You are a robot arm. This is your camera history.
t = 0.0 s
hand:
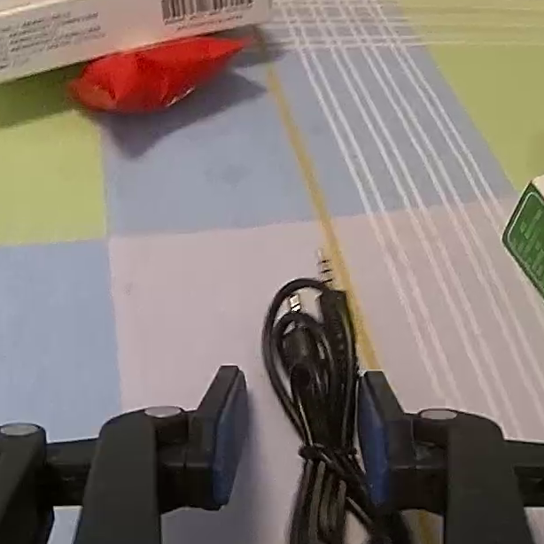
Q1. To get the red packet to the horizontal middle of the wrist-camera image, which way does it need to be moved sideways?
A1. Right

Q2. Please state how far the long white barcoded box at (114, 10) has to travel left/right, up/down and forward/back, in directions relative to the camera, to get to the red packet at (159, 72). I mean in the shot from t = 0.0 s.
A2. Right: 1.8 cm; down: 2.4 cm; back: 0.2 cm

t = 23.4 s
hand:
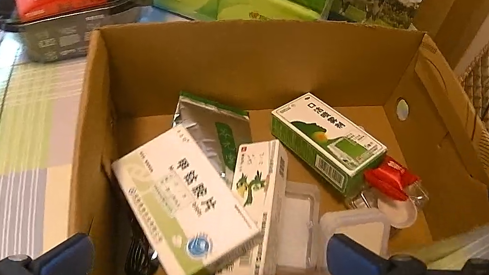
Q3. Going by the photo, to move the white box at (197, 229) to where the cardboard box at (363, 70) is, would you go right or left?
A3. Right

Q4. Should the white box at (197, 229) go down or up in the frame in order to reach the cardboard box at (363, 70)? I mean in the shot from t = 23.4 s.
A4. Up

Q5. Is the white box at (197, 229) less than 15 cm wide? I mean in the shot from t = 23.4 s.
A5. Yep

